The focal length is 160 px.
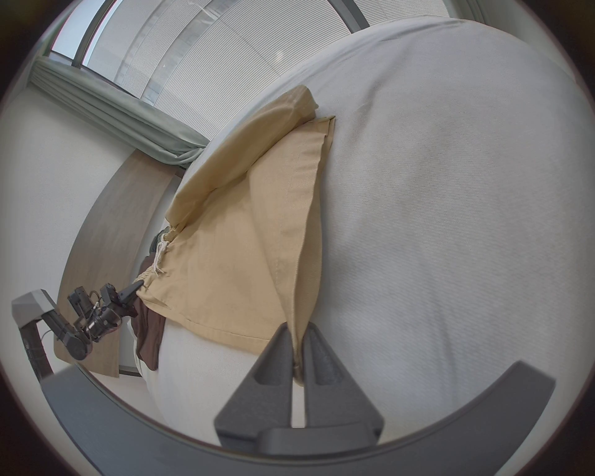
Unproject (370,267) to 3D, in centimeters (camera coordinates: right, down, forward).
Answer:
(4.0, 1.6, 8.2)

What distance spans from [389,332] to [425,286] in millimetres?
28

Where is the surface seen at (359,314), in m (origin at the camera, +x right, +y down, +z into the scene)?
(0.033, 0.040, 0.077)

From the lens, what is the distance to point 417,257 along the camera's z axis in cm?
6.9

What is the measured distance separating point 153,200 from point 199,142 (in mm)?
551

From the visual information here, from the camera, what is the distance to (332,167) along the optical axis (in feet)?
0.411

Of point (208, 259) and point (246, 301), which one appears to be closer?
point (246, 301)

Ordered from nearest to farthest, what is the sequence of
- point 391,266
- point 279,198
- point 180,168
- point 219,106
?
1. point 391,266
2. point 279,198
3. point 219,106
4. point 180,168

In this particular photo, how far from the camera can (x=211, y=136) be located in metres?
1.065

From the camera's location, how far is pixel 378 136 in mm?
108

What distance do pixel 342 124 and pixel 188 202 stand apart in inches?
10.60

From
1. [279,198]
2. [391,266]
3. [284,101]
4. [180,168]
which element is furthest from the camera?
[180,168]

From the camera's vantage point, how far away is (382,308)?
0.071m

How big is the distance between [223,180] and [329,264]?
7.98 inches

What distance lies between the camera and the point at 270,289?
11.8 centimetres

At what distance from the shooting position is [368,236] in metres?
0.089

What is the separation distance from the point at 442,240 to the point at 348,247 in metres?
0.053

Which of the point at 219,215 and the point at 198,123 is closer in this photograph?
the point at 219,215

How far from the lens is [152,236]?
0.811m

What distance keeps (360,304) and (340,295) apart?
0.043 ft

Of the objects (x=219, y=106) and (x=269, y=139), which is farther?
(x=219, y=106)

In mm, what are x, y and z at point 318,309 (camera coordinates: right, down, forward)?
(13, 43, 92)

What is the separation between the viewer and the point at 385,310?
69mm
